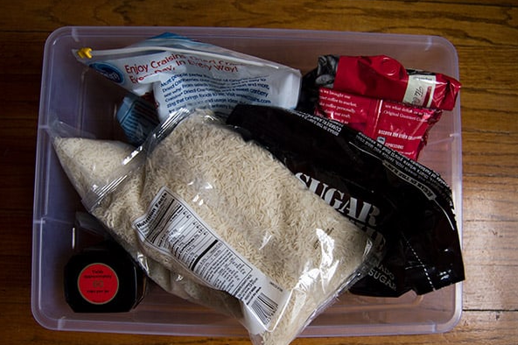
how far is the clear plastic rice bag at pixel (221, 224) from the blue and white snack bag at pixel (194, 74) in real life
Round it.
15 centimeters
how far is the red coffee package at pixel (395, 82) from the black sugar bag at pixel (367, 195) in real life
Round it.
11 centimeters
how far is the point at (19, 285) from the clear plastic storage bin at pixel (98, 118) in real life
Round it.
19 centimeters
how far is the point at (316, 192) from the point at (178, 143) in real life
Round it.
13 centimeters
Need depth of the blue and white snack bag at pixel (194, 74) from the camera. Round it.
68 centimeters
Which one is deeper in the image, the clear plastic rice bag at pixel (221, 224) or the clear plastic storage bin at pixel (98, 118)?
the clear plastic storage bin
